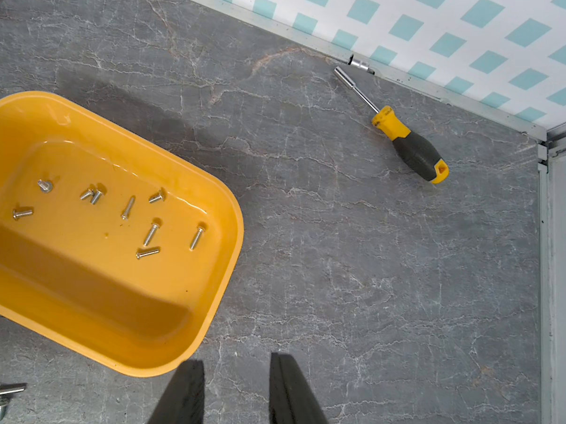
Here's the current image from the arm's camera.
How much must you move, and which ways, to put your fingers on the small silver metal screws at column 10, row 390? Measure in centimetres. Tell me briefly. Approximately 20.2 cm to the left, 17.3 cm down and 11.6 cm forward.
